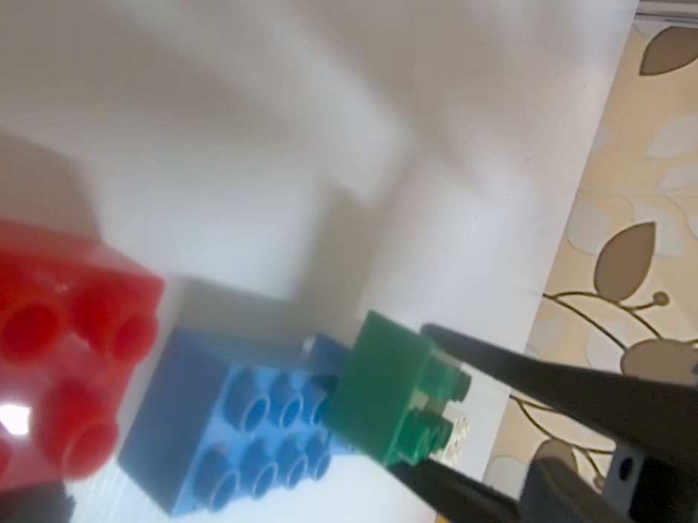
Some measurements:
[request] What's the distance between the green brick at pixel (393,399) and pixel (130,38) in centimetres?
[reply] 10.6
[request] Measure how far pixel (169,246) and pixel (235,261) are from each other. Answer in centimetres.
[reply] 2.3
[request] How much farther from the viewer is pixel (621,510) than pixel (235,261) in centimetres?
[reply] 3.2
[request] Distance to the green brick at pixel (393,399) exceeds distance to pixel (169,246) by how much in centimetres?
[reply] 3.8
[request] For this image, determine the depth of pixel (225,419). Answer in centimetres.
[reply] 10.8
